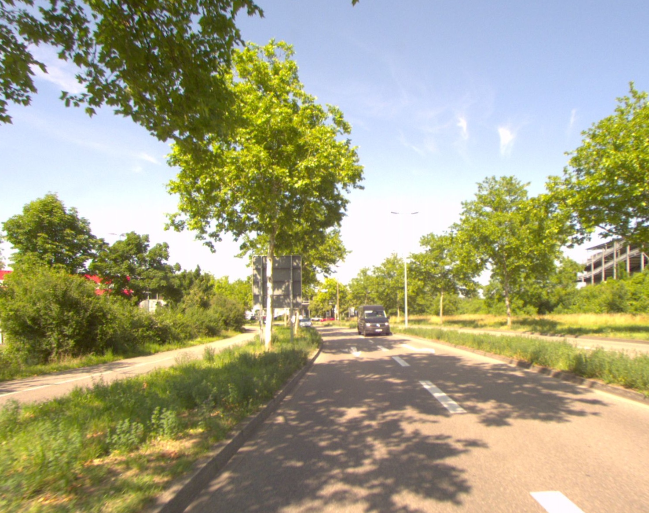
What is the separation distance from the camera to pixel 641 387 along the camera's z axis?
19.5ft

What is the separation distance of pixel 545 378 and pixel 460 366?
3.26m

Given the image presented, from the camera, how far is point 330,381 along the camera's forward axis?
1016 centimetres

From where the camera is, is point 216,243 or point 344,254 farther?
point 344,254

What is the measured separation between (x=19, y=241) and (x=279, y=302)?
51.2ft

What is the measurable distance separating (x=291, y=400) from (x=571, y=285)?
60812mm

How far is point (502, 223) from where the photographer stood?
3003cm

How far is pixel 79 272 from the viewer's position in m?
26.8

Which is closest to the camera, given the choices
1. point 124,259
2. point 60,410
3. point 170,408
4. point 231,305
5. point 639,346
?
point 170,408

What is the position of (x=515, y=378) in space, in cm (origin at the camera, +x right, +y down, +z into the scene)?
(476, 299, 912)

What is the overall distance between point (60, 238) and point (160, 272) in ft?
23.4

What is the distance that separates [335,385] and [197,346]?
1753cm

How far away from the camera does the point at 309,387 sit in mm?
9381

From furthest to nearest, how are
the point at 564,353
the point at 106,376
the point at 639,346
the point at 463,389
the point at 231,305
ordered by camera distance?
1. the point at 231,305
2. the point at 639,346
3. the point at 106,376
4. the point at 564,353
5. the point at 463,389

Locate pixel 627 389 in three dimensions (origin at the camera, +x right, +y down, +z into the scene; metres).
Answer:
(5.31, 2.28, 6.20)

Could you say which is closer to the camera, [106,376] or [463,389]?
[463,389]

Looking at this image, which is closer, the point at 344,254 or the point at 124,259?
the point at 344,254

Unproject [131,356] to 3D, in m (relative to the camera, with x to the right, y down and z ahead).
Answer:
(-8.39, 4.48, 18.26)

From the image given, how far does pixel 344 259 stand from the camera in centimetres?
3134

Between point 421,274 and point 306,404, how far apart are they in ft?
144

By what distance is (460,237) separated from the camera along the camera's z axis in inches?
1288

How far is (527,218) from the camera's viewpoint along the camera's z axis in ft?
104

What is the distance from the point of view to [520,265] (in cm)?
3446
